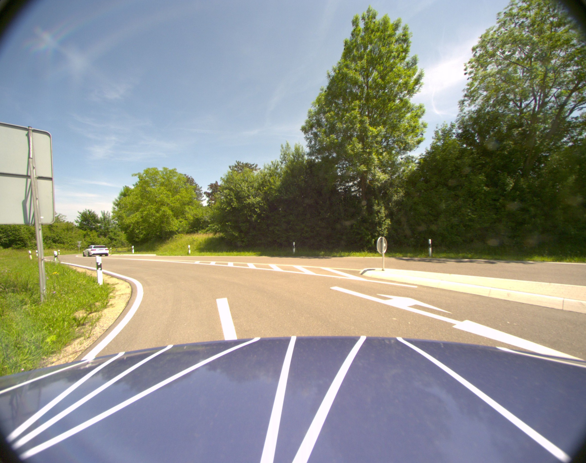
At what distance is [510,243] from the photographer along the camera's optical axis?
12141mm

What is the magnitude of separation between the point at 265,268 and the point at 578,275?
11733 millimetres

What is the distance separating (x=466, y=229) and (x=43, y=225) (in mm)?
19353

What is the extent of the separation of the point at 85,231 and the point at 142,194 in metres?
46.6

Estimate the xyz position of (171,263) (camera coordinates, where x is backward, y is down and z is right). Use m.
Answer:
(-13.82, 1.99, -8.27)

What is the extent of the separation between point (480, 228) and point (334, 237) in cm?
943

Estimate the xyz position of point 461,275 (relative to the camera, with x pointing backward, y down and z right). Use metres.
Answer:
(-7.79, 1.56, 6.33)

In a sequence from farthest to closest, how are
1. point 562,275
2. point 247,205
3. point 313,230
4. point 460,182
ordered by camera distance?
1. point 247,205
2. point 313,230
3. point 460,182
4. point 562,275

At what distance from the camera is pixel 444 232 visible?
13616 millimetres

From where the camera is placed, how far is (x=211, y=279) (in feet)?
26.2

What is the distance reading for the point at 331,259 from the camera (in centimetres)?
1334

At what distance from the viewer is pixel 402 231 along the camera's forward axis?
15080mm

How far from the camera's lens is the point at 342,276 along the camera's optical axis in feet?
26.3

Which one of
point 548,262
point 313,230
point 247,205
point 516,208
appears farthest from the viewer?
point 247,205

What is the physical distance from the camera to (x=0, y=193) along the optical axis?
5068 millimetres

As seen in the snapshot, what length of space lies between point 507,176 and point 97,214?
88332 millimetres

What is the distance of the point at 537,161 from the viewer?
40.7ft

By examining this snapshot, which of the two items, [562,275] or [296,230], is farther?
[296,230]

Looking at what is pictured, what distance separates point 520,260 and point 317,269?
9.83 meters

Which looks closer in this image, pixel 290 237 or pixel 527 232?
pixel 527 232

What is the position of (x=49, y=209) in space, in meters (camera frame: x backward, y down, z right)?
(-5.57, -0.66, -6.63)

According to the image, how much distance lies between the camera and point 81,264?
15.4 m

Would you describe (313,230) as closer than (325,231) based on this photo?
No
